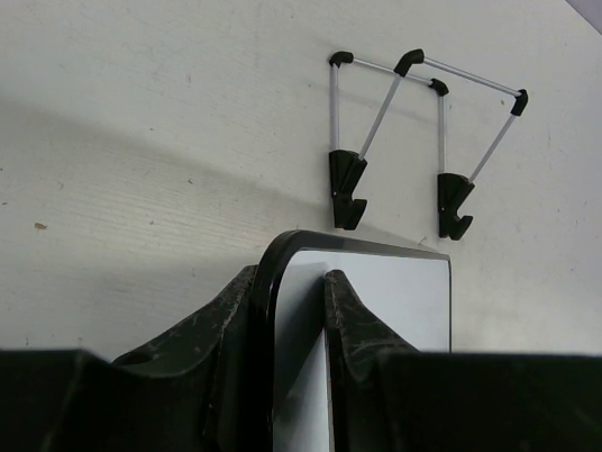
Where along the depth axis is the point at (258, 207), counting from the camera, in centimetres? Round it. 37 centimetres
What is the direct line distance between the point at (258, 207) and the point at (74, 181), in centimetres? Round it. 14 centimetres
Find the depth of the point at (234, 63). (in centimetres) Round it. 37 centimetres
